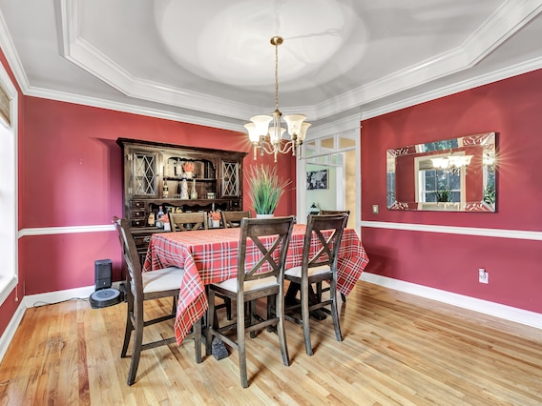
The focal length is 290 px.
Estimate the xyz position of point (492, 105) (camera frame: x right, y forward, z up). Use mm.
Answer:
(2274, 3038, 1004)

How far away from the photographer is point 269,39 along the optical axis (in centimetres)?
270

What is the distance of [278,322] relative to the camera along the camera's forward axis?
81.8 inches

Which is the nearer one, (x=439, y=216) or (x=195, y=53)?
(x=195, y=53)

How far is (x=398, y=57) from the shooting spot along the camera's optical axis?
10.1 ft

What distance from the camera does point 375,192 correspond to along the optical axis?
13.7ft

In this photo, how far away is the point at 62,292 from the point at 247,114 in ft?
11.1

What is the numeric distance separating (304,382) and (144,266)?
1.69 m

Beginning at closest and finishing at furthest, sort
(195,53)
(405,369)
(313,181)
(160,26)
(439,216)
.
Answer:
(405,369)
(160,26)
(195,53)
(439,216)
(313,181)

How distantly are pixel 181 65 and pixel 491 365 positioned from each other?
383 cm

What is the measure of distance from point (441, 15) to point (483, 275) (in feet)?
8.36

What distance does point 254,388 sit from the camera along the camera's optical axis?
181 centimetres

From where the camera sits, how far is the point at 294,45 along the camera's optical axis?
2.80 m

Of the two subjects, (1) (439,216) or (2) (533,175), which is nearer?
(2) (533,175)

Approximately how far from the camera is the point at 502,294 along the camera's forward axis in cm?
298

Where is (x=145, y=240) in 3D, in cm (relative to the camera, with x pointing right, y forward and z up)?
(-152, 351, -46)

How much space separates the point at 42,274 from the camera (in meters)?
3.27

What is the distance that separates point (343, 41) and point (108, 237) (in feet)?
11.5

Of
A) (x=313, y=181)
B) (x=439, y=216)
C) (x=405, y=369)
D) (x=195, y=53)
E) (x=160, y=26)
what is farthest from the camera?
(x=313, y=181)

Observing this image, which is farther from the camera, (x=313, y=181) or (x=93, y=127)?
(x=313, y=181)

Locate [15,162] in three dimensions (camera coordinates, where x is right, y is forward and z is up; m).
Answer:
(-2.42, 2.73, 0.39)

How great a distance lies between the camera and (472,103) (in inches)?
125

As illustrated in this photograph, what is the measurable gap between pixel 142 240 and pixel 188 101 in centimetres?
194
